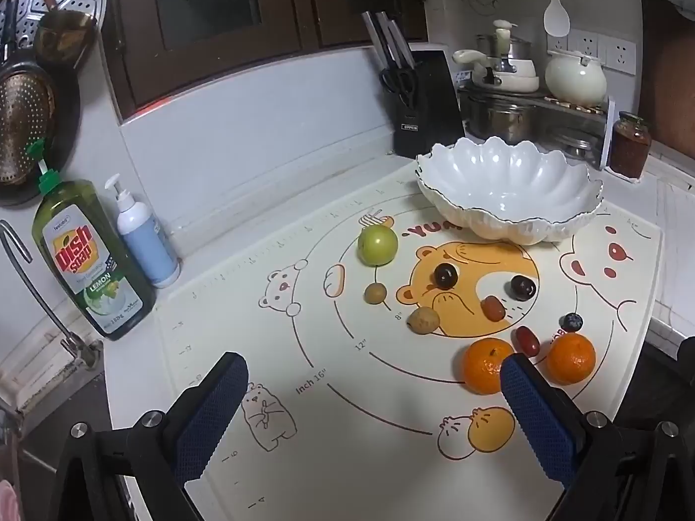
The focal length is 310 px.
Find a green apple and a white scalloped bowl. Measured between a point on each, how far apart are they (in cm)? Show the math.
Green apple: at (378, 243), depth: about 34.9 cm
White scalloped bowl: at (519, 193), depth: about 46.3 cm
Difference across the image: about 25.9 cm
Depth difference = 46.3 - 34.9 = 11.4 cm
Straight-line distance = sqrt(difference across the image^2 + depth difference^2) = sqrt(25.9^2 + 11.4^2) = 28.3 cm
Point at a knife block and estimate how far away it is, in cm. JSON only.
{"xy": [433, 121], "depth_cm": 57.1}
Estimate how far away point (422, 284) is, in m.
0.34
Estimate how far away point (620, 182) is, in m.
0.49
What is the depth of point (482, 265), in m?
0.35
